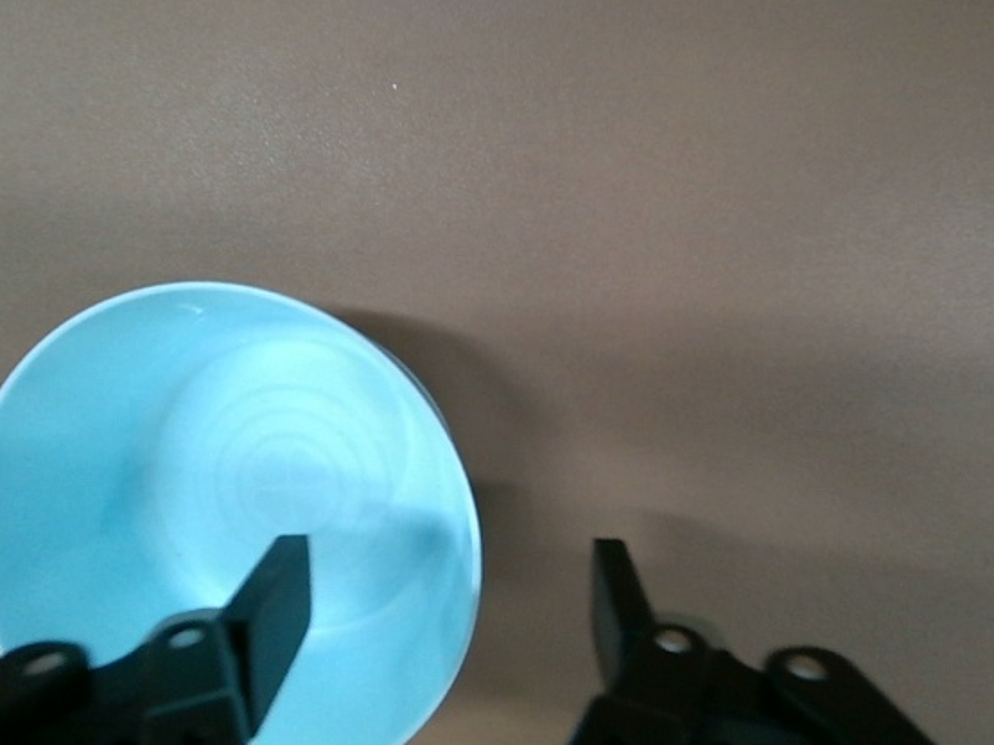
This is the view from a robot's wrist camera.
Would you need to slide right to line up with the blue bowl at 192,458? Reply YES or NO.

NO

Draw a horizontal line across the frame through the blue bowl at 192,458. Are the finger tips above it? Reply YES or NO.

NO.

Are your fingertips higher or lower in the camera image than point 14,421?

In the camera image, the fingertips appear lower than point 14,421.

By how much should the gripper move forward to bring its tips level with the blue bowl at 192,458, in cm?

3.2 cm from the fingertips.

